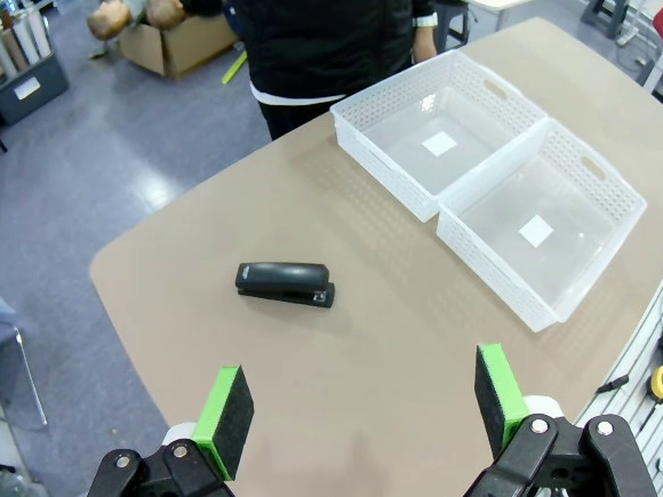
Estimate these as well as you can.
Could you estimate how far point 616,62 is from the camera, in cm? 233.0 cm
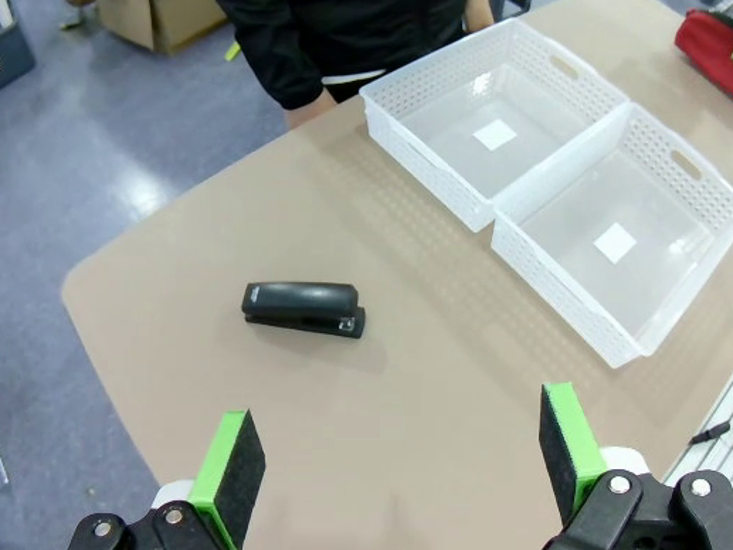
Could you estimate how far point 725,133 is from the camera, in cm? 67.5 cm
